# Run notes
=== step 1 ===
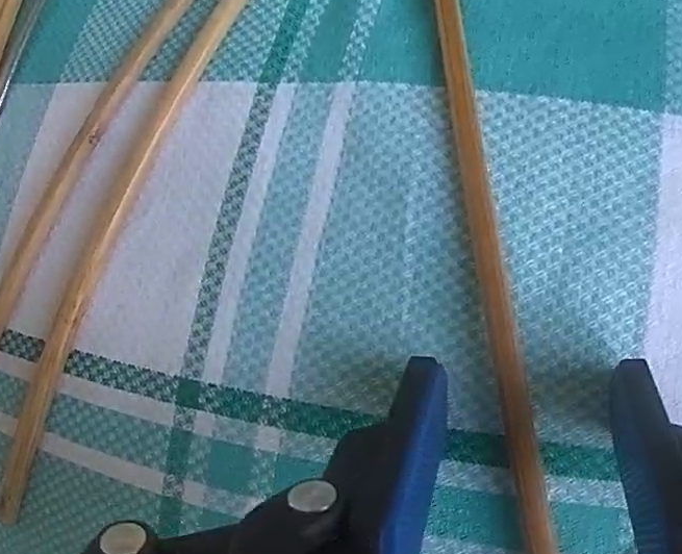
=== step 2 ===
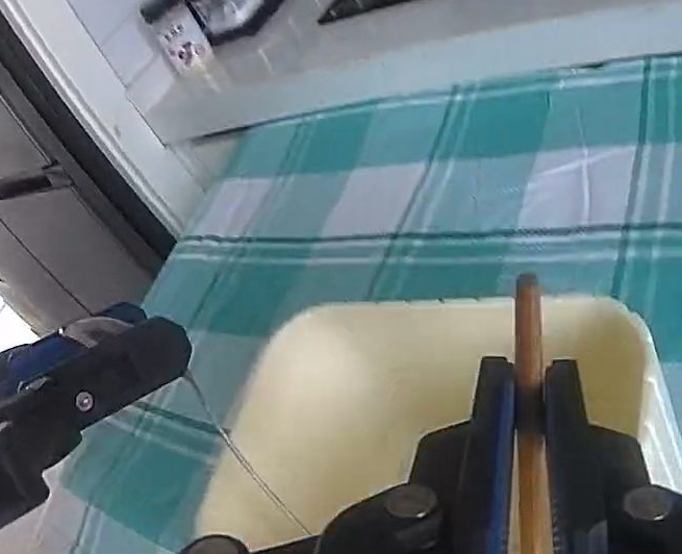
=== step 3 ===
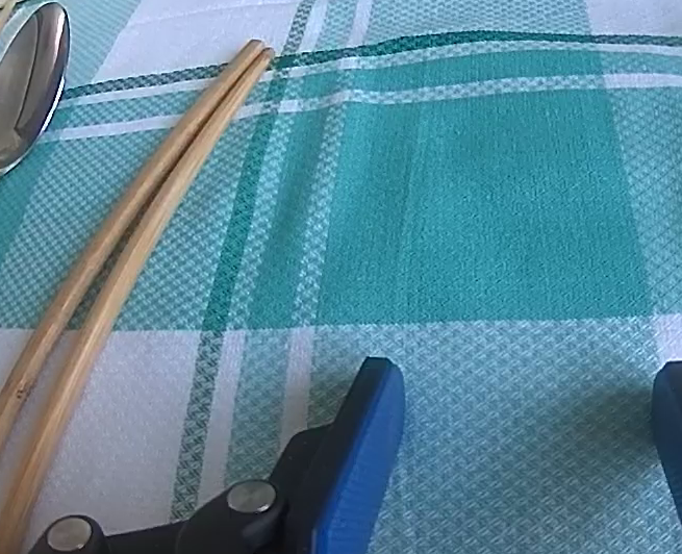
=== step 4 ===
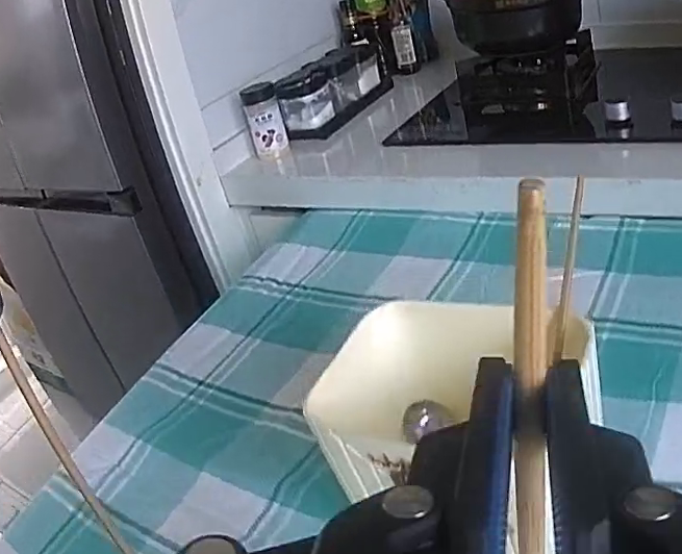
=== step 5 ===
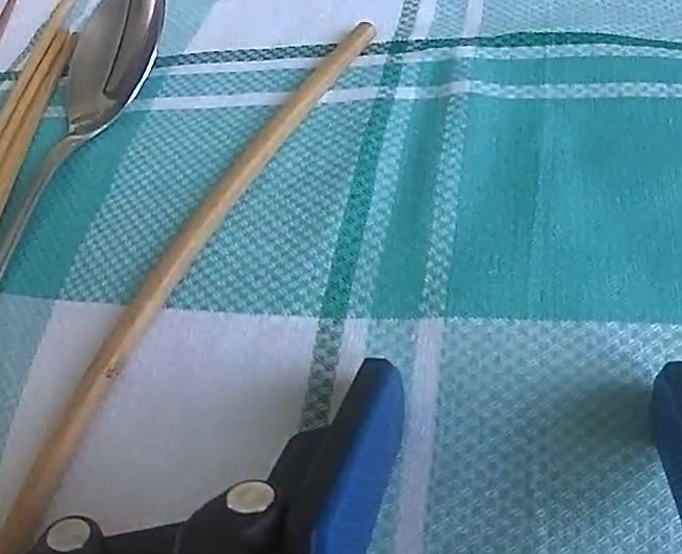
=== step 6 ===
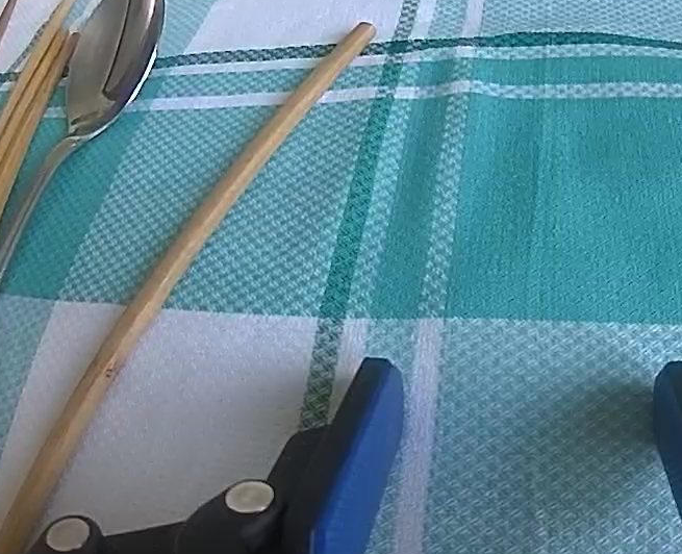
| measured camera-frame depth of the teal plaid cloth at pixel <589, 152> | 151 millimeters |
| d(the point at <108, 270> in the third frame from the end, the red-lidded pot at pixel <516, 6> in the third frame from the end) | 916 millimeters |
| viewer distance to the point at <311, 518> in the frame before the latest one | 81 millimeters |
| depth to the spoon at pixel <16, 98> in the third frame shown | 200 millimeters |
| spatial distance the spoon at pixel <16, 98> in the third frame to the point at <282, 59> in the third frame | 99 millimeters |
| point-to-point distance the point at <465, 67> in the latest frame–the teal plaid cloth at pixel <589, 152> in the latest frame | 48 millimeters |
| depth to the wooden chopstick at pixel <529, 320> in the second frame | 130 millimeters |
